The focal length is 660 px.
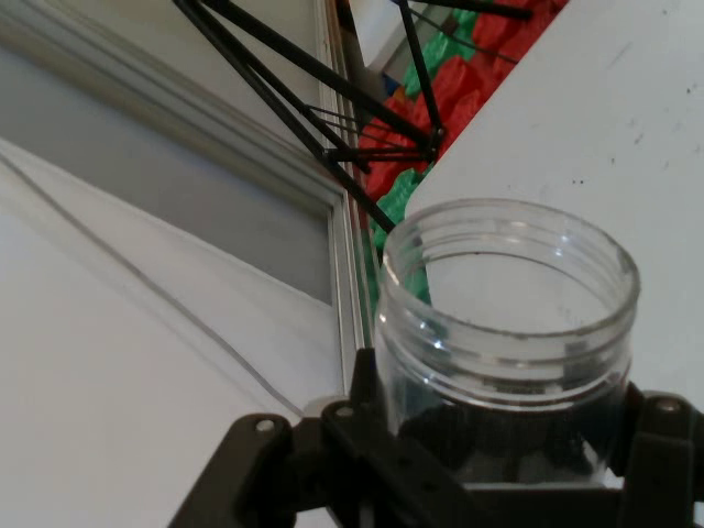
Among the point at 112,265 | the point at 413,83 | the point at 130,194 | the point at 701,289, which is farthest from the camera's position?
the point at 413,83

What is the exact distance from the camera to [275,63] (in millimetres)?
1730

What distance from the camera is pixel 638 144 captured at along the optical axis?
1.761 ft

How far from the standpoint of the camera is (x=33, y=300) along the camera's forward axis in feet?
2.226

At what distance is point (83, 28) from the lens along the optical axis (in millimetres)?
1022

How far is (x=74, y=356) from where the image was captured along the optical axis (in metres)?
0.657

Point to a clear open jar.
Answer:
(506, 329)

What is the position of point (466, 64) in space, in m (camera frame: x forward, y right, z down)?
(1.068, 0.184, -0.321)

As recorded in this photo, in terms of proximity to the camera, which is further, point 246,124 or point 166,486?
point 246,124

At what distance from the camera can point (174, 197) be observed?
0.966 meters

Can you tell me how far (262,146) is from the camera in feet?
3.710

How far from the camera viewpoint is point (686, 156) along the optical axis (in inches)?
19.15

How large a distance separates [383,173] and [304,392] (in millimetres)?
465

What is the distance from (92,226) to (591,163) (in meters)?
0.570

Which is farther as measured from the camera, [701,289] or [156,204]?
[156,204]

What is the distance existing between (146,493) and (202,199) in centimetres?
51.2

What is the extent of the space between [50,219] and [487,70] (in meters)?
0.671

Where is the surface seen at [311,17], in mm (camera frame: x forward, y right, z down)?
(2409, -143, -894)
